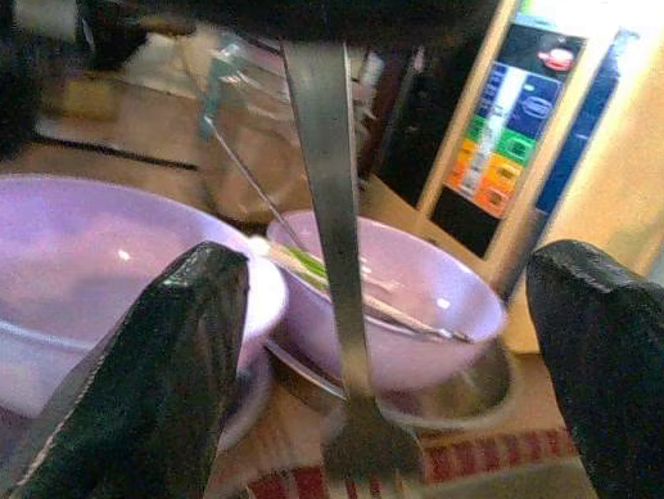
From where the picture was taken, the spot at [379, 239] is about 36.3 cm away.
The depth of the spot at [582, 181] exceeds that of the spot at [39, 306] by 8.2 cm.
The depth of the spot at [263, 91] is 39.9 cm.
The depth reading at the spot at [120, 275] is 25.4 cm.
